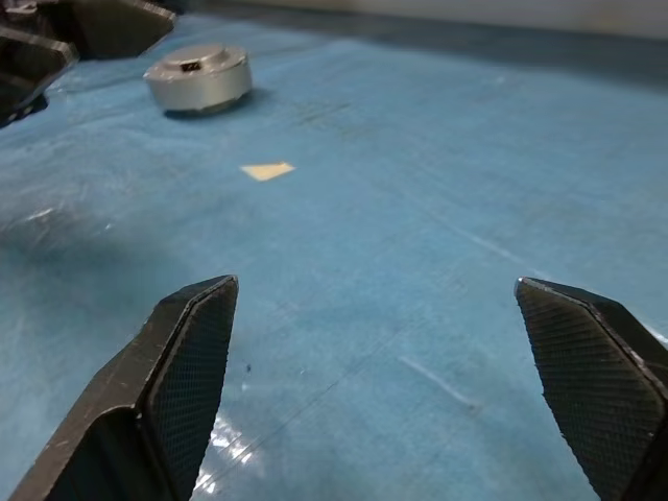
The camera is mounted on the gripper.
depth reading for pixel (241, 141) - 32 cm
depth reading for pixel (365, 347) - 16 cm
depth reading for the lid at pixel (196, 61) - 36 cm
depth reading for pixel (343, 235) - 21 cm
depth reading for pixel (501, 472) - 12 cm
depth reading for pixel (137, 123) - 38 cm
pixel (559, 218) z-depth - 20 cm
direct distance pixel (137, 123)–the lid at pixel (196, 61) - 8 cm
